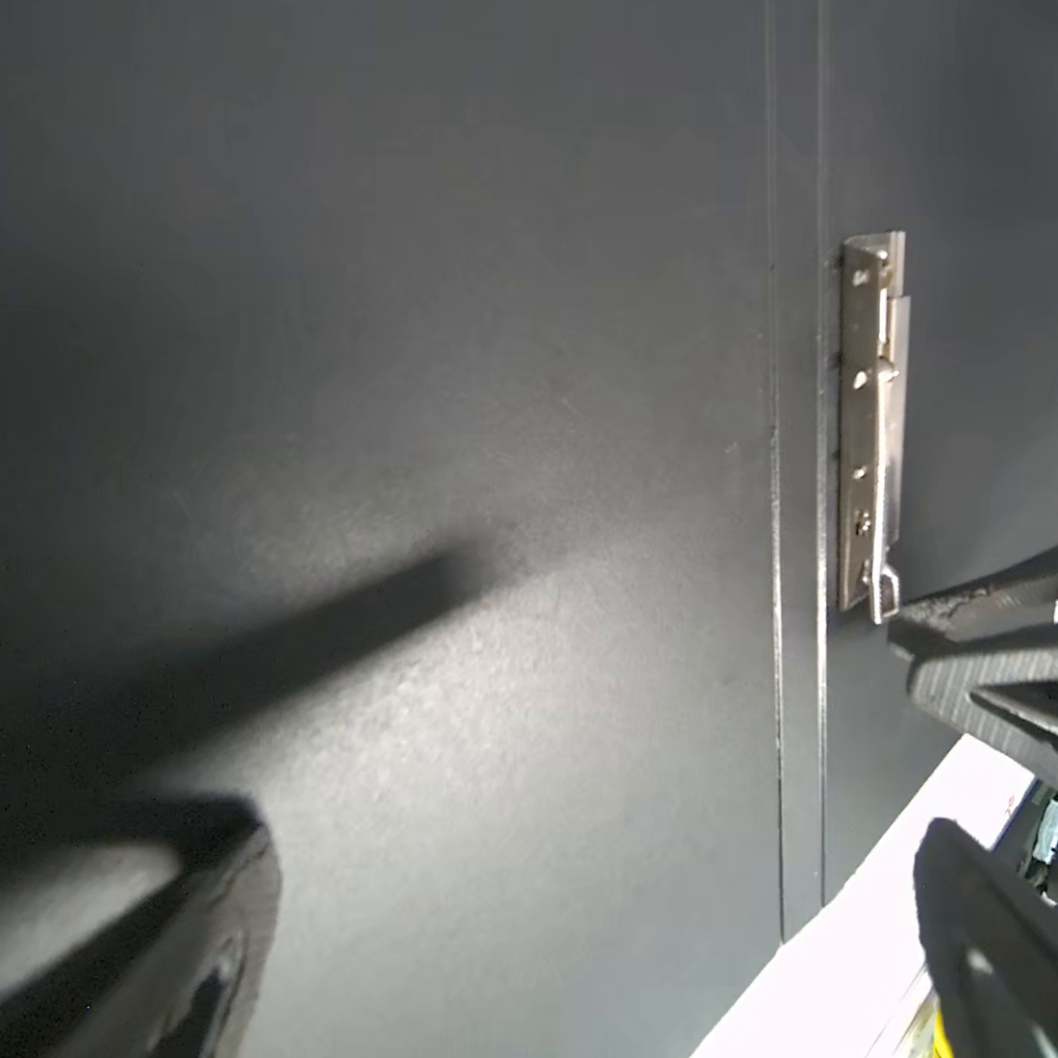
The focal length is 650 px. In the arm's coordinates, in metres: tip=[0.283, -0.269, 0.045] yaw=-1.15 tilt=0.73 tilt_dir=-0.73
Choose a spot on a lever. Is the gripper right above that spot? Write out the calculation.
Lever: at (883, 597)
Going straight down, the gripper lands at: (482, 766)
Offset right in the picture ≈ 0.139 m
Offset up in the picture ≈ -0.002 m
Picture right, in the arm's axes = (cos(yaw), sin(yaw)) = (cos(-1.15), sin(-1.15)) = (0.408, -0.913)
Picture up, in the arm's axes = (-sin(yaw), cos(yaw)) = (0.913, 0.408)
Move = offset right × picture right + offset up × picture up = 0.139 × (0.408, -0.913) + (-0.002) × (0.913, 0.408) = (0.055, -0.128) m
New position = tip + move = (0.283, -0.269) + (0.055, -0.128) = (0.338, -0.397) m
Length of the move = √(0.055² + (-0.128)²) = 0.139 m
Lined up (within 0.02 m)? 0.139 ≥ 0.02, so no
